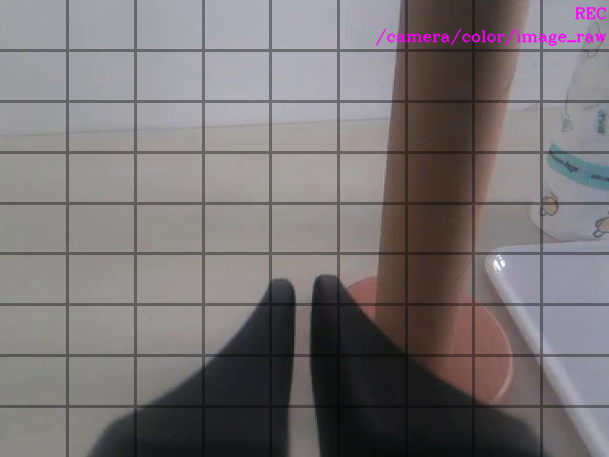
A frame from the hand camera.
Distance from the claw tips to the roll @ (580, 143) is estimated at 364 mm.
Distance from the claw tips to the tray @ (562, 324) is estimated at 302 mm.
